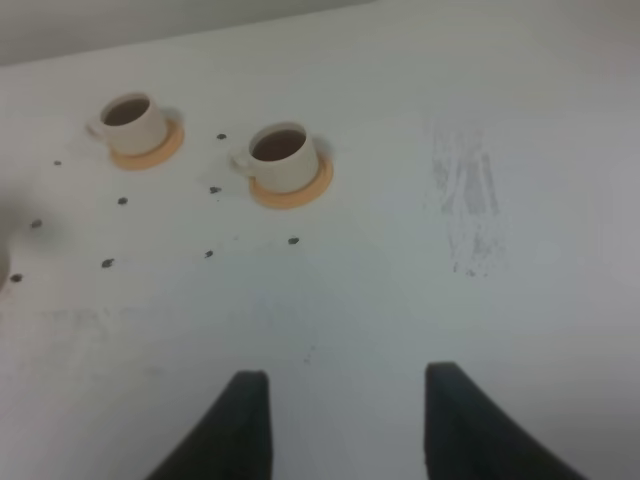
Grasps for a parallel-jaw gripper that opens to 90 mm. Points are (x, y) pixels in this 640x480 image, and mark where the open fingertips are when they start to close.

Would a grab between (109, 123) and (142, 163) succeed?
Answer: Yes

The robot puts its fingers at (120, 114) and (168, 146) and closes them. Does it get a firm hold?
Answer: Yes

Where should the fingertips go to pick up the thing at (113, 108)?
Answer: [[98, 159], [173, 110]]

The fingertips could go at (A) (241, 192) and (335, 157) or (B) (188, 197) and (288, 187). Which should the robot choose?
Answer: A

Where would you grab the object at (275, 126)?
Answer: [[231, 180], [327, 157]]

